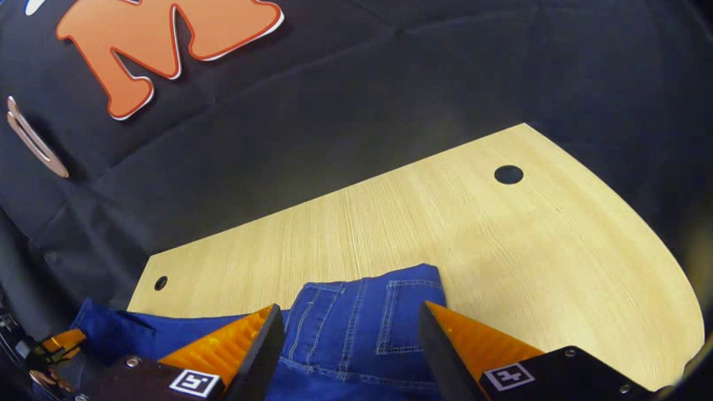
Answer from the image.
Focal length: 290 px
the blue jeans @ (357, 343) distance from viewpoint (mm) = 284
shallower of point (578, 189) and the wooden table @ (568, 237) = wooden table @ (568, 237)
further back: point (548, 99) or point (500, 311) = point (548, 99)
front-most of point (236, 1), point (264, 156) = point (236, 1)
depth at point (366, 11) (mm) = 321
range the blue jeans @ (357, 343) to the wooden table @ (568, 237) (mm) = 326
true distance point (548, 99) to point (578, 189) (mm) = 279
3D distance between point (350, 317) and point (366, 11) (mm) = 467
